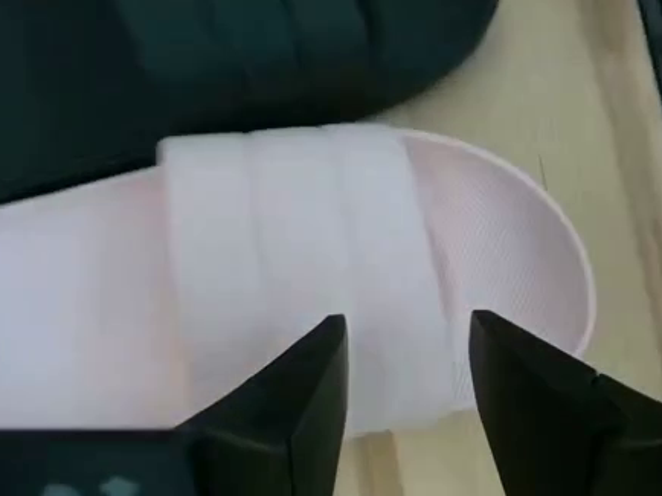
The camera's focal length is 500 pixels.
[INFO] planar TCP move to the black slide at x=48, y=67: 126 mm left; 57 mm up
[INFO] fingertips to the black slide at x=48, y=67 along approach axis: 91 mm
